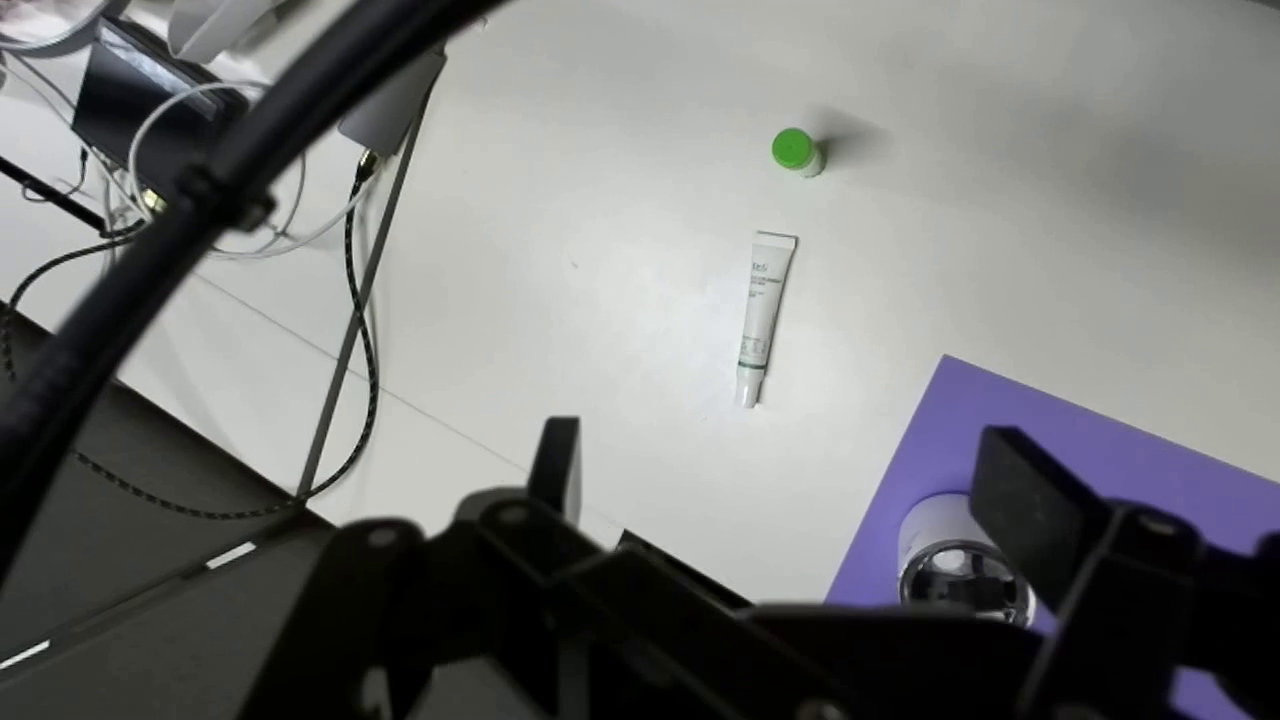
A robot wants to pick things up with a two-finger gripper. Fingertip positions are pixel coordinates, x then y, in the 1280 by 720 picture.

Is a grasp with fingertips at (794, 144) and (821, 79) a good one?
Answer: No

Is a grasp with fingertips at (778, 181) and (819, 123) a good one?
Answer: Yes

